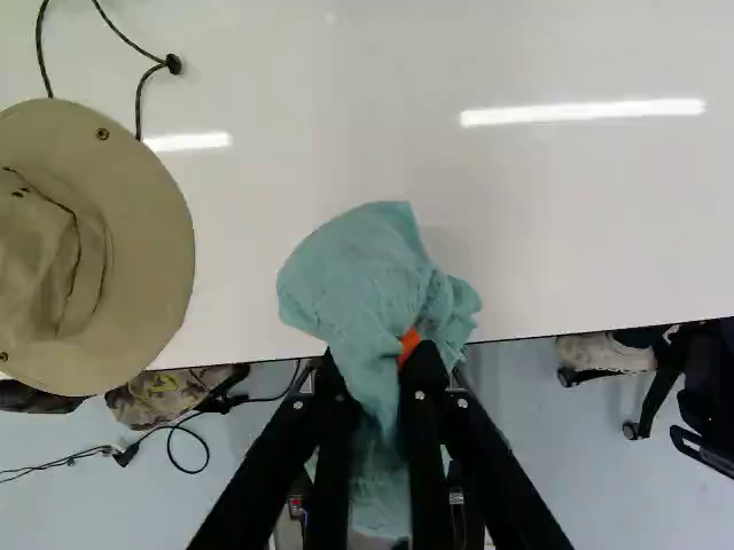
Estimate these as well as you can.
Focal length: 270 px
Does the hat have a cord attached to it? Yes, a dark cord.
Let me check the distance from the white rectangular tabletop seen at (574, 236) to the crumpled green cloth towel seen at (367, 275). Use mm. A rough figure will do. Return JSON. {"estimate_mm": 279}
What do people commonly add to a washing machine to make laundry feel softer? Fabric softener.
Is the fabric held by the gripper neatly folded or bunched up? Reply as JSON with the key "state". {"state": "bunched up"}
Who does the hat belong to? The photo can't tell me who owns the hat.
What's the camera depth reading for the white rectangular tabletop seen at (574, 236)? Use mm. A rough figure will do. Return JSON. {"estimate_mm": 289}
